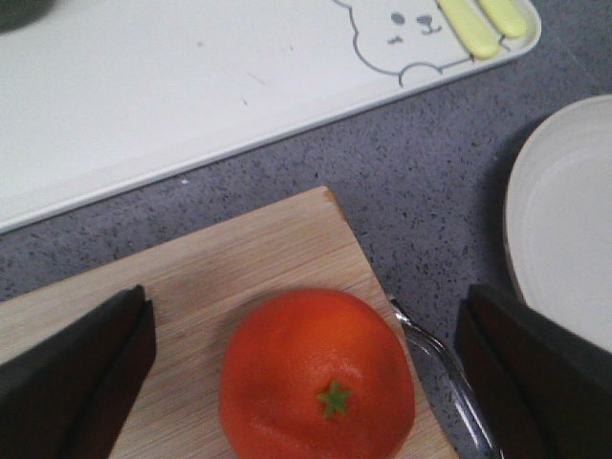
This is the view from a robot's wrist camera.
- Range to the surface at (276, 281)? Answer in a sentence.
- From where the picture was taken, the surface at (276, 281) is about 8.5in away.
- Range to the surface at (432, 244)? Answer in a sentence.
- From where the picture was taken, the surface at (432, 244) is about 10.0in away.
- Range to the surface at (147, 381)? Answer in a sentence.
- From where the picture was taken, the surface at (147, 381) is about 7.6in away.
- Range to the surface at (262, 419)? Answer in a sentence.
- From where the picture was taken, the surface at (262, 419) is about 5.7in away.
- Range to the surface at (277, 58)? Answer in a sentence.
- From where the picture was taken, the surface at (277, 58) is about 11.2in away.
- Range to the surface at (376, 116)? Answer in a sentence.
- From where the picture was taken, the surface at (376, 116) is about 11.1in away.
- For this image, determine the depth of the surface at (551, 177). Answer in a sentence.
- Measured from the camera, the surface at (551, 177) is 10.9in away.
